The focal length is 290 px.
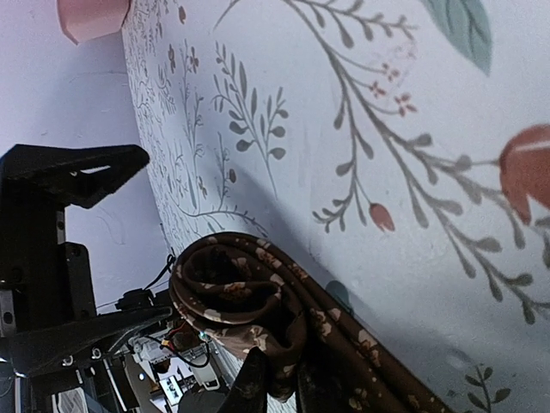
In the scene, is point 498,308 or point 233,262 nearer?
point 498,308

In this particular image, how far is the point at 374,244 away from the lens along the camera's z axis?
57 mm

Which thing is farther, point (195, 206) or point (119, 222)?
point (119, 222)

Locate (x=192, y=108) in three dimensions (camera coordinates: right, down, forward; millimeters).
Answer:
(-42, -48, 139)

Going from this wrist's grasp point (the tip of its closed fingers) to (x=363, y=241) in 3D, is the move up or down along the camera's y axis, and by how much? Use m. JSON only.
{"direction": "up", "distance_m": 0.044}

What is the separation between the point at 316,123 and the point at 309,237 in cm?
3.2

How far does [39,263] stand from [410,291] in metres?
0.17

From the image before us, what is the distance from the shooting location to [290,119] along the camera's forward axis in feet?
0.23

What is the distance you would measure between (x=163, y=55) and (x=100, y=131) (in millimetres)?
461

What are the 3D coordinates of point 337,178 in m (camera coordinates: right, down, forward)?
(0.013, -0.005, 0.061)

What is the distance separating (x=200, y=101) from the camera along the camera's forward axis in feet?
0.41

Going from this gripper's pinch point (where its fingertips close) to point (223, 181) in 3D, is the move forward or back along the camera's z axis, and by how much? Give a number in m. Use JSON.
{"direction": "forward", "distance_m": 0.038}

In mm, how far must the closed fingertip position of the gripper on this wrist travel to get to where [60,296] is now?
131

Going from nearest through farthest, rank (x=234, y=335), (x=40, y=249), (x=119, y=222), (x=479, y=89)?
1. (x=479, y=89)
2. (x=234, y=335)
3. (x=40, y=249)
4. (x=119, y=222)

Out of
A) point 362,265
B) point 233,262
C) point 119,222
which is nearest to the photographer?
point 362,265

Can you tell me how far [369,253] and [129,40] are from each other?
0.43m

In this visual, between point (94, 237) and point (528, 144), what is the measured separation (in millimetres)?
744

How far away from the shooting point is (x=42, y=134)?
0.45 m

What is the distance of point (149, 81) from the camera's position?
243 mm

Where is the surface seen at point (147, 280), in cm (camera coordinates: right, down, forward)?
(-35.0, 20.8, 72.7)

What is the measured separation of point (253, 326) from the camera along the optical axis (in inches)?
3.18

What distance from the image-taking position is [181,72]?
0.456 feet

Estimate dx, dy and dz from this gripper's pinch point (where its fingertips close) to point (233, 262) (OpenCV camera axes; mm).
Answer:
(-17, -31, 11)

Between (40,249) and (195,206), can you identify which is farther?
(195,206)

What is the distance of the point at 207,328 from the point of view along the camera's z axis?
87 mm

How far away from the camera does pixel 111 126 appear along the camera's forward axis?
0.53m

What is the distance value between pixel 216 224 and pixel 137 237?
59.7cm
